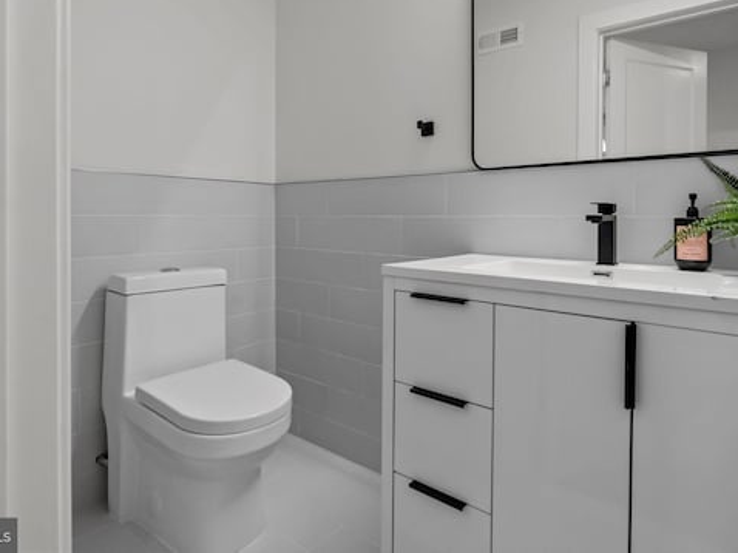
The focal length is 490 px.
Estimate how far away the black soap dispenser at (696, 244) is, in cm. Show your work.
Opposite edges: (693, 192), (692, 271)
Physical size ≈ 20.9 cm
Size in pixels = √((693 − 692)² + (271 − 192)²) = 79 px
Depth = focal length × physical size / size in pixels = 490 × 20.9 / 79 = 129.6 cm
